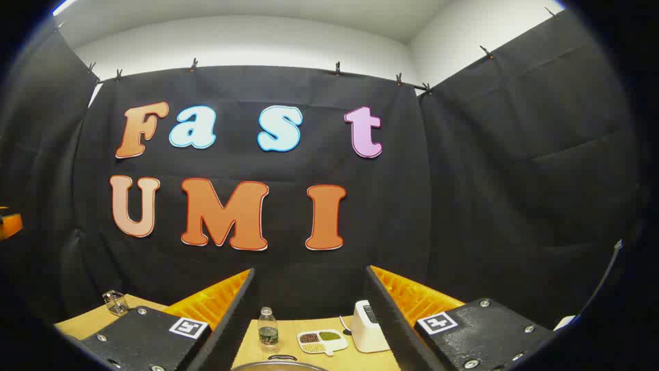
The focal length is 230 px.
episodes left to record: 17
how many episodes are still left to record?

17 episodes

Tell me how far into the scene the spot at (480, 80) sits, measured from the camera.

Approximately 71.8 cm.

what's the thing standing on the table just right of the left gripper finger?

a clear bottle

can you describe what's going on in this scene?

a gripper with two orange and black fingers is facing a wooden table in front of black curtains. big colorful letters on the curtain spell out "fast umi". on the table there's a bottle, a divided dish with food-like bits in it, and a white object.

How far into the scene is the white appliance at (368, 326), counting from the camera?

Approximately 48.0 cm.

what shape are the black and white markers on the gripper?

square

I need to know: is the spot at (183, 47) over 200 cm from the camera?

Nope.

